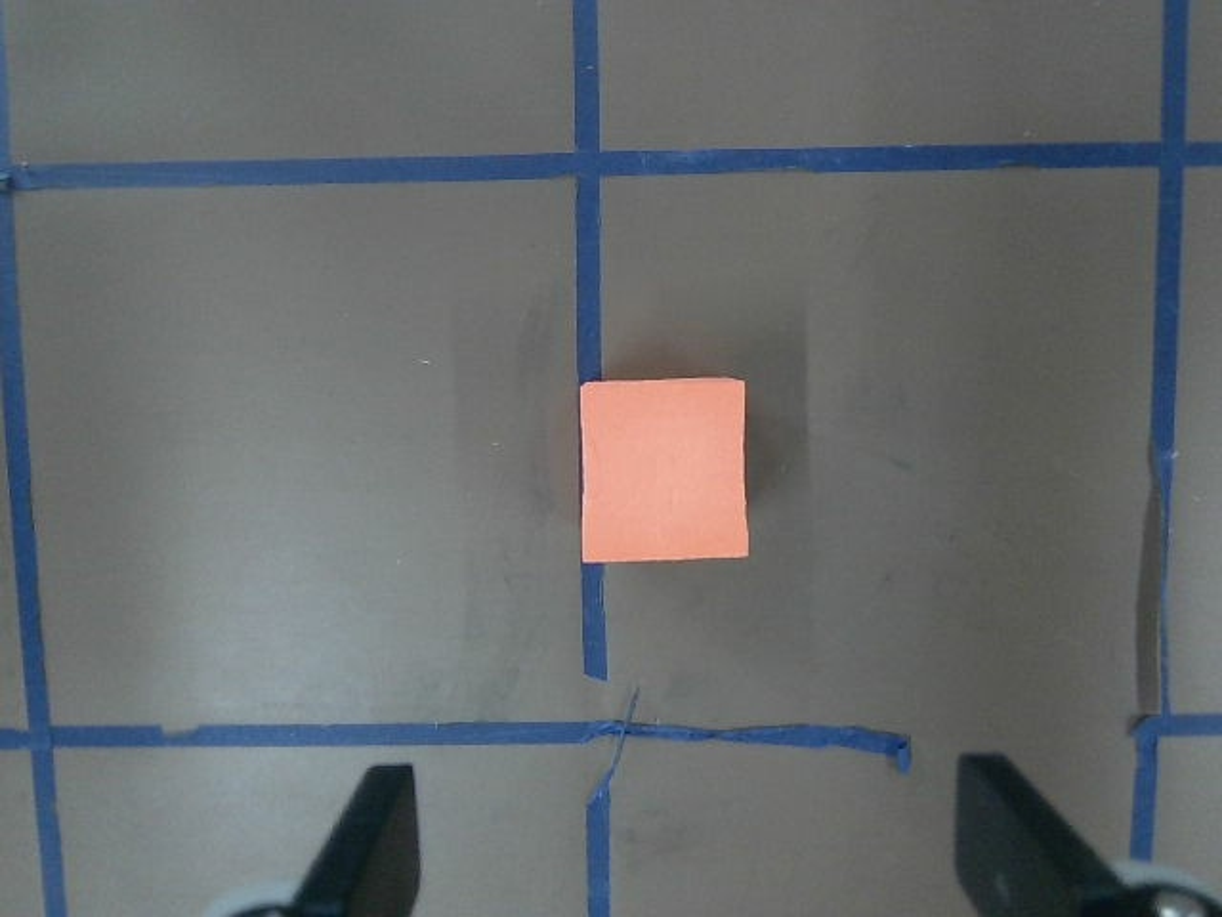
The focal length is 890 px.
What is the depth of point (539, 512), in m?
0.377
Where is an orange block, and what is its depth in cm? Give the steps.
Position in the image: (663, 467)
Edges: (661, 381), (665, 559)
Size in pixels = √((665 − 661)² + (559 − 381)²) = 178 px
Real size ≈ 6.3 cm
Distance = focal length × real size ÷ size in pixels = 890 × 6.3 ÷ 178 = 31.5 cm
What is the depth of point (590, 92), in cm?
35.6
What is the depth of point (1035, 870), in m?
0.118
